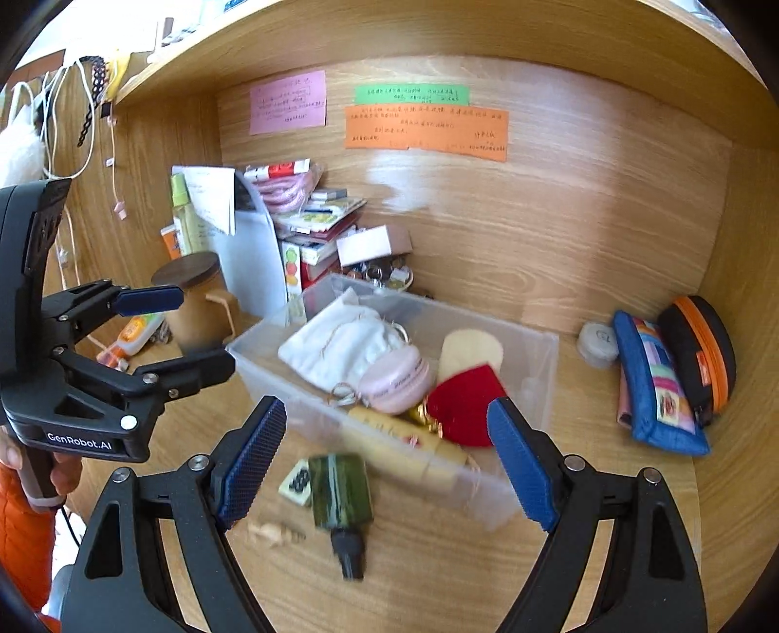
What's the minimum gripper opening that fits around the pink round case @ (x=396, y=383) in metres?

0.062 meters

Depth to the pink round case @ (x=396, y=383), please. [metres]

0.229 meters

Along the viewing direction, how far away is the white cloth pouch @ (x=347, y=337) in metres?

0.290 meters

